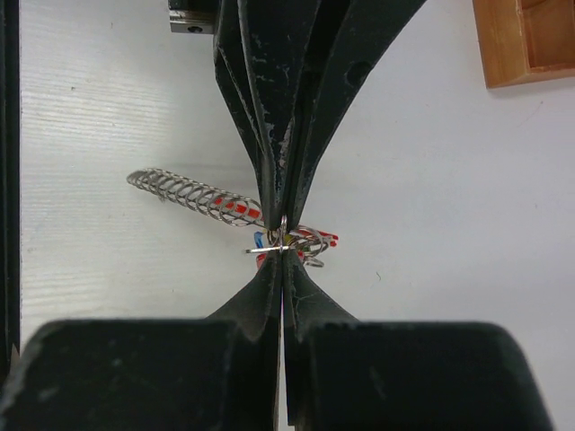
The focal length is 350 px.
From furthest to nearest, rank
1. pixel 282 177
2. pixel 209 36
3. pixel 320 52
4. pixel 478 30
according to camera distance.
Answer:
pixel 478 30, pixel 209 36, pixel 282 177, pixel 320 52

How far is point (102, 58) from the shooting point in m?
0.265

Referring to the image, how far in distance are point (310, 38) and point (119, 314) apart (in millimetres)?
256

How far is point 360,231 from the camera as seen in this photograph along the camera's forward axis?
348mm

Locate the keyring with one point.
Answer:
[283, 235]

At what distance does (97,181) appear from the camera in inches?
10.45

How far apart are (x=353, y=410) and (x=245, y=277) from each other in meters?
0.283

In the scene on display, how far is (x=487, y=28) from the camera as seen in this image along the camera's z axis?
38.4 cm

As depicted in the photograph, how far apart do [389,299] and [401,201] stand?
4.02 inches

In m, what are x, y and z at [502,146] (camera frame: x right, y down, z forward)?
(0.257, -0.083, 0.415)

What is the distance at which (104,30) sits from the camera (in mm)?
264

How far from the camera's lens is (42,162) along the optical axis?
0.830 feet

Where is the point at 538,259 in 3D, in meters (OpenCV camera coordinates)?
(0.319, 0.054, 0.441)

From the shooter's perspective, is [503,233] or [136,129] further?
[503,233]

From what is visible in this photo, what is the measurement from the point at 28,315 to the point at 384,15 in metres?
0.296

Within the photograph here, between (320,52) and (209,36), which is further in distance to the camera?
(209,36)

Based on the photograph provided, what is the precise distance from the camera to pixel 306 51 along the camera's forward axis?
10.5 centimetres

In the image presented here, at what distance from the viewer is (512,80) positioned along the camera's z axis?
37.3 centimetres
